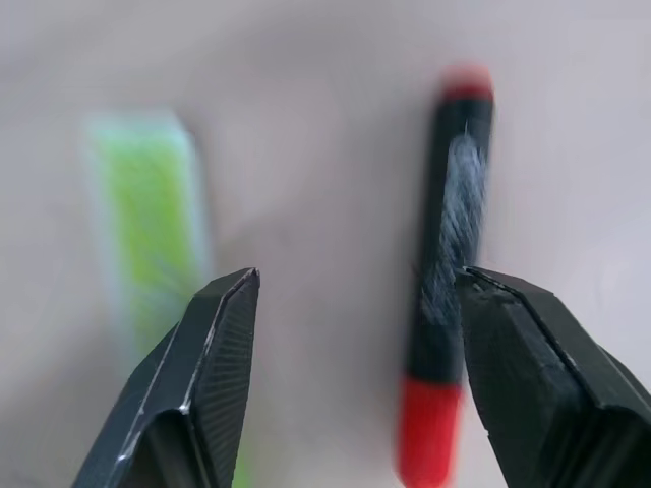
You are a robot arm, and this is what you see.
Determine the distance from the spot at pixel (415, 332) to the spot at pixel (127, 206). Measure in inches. 3.4
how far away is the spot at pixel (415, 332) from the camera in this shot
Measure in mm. 116
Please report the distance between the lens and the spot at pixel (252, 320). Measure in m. 0.095
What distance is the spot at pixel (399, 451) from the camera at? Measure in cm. 11.5
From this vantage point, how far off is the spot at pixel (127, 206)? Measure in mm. 102
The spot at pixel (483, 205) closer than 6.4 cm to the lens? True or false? False
